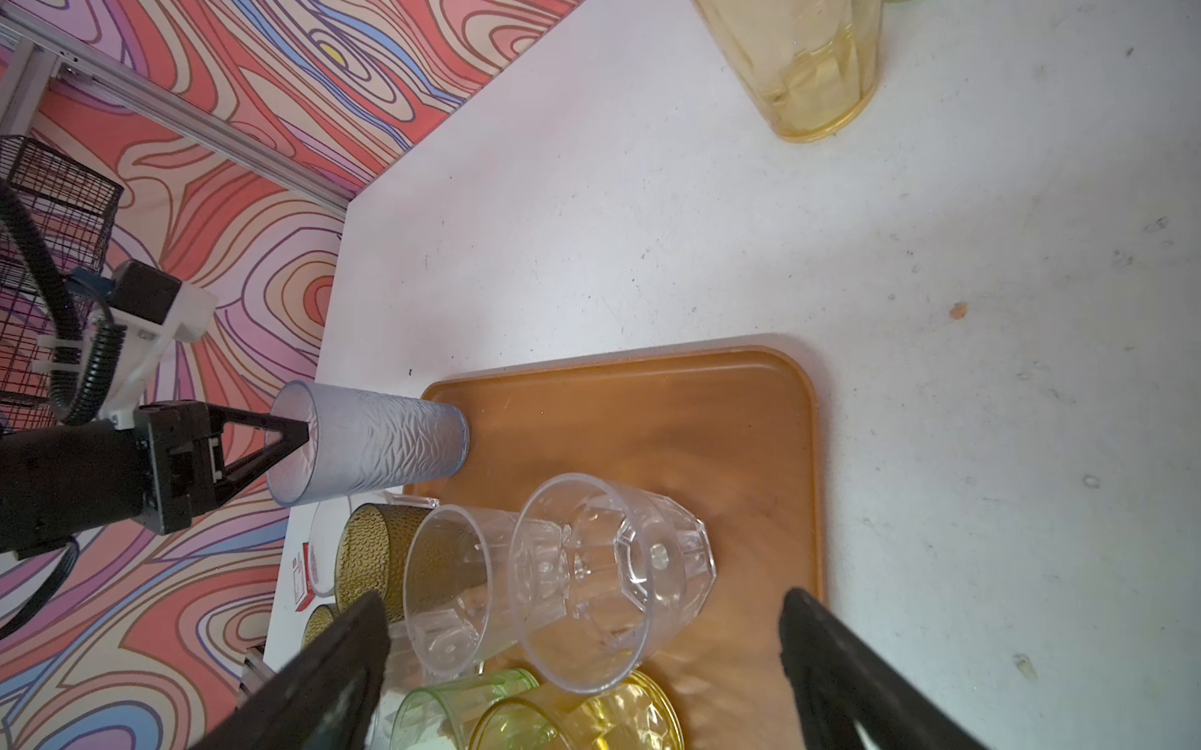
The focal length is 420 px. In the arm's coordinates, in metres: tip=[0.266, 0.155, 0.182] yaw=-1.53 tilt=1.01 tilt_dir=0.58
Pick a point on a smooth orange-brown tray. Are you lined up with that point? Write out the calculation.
Smooth orange-brown tray: pixel (698, 428)
Spot straight below the gripper: (775, 565)
Offset right in the picture ~ -0.033 m
Offset up in the picture ~ 0.071 m
Picture right, in the arm's axes = (cos(yaw), sin(yaw)) = (cos(-1.53), sin(-1.53)) = (0.041, -0.999)
Picture up, in the arm's axes = (-sin(yaw), cos(yaw)) = (0.999, 0.041)
Move = offset right * picture right + offset up * picture up = -0.033 * (0.041, -0.999) + 0.071 * (0.999, 0.041) = (0.070, 0.036) m
New position = tip + move = (0.266, 0.155) + (0.070, 0.036) = (0.336, 0.191) m
Length of the move = sqrt(0.070**2 + 0.036**2) = 0.079 m
Lined up (within 0.02 m)? 0.079 >= 0.02, so no
